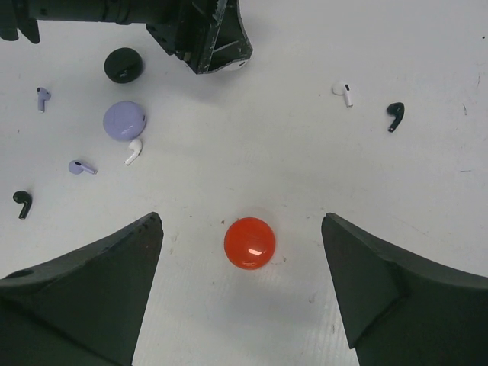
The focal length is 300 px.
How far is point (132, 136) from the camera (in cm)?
34.4
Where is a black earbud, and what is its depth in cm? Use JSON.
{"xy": [23, 197], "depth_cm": 33.9}
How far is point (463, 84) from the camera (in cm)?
31.6
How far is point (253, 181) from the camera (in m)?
0.315
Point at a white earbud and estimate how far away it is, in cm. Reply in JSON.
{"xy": [341, 88], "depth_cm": 33.1}
